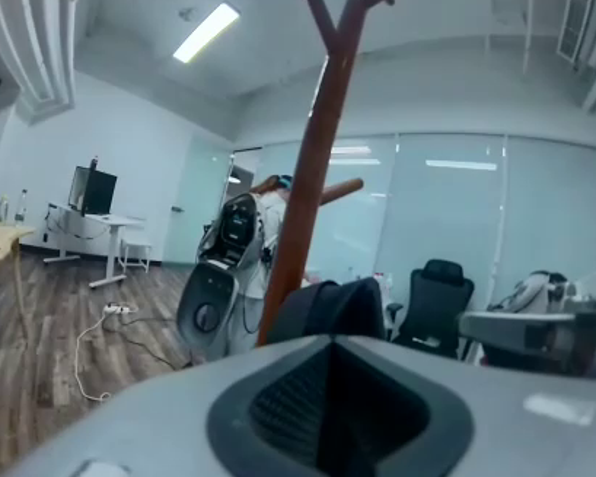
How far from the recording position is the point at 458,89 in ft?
5.794

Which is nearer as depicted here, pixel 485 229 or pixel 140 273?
pixel 485 229

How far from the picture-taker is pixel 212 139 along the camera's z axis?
3916 mm

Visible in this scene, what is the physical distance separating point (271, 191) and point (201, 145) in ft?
10.343

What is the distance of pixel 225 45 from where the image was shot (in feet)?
8.419

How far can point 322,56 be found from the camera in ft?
8.201

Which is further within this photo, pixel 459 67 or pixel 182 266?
pixel 182 266

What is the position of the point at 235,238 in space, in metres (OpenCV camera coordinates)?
(-0.361, 0.001, 1.257)

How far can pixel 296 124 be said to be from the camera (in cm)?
322.0

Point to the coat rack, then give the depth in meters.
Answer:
(311, 187), 0.205 meters

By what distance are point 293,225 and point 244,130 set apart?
4604 millimetres

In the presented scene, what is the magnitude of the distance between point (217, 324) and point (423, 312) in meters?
1.602

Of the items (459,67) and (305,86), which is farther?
(305,86)

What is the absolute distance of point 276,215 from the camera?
4.413 feet

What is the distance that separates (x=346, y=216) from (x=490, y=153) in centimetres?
168.0

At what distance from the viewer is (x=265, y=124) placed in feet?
12.157

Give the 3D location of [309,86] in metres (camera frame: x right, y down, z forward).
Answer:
(0.137, -2.486, 3.166)

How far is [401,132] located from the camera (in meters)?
2.170
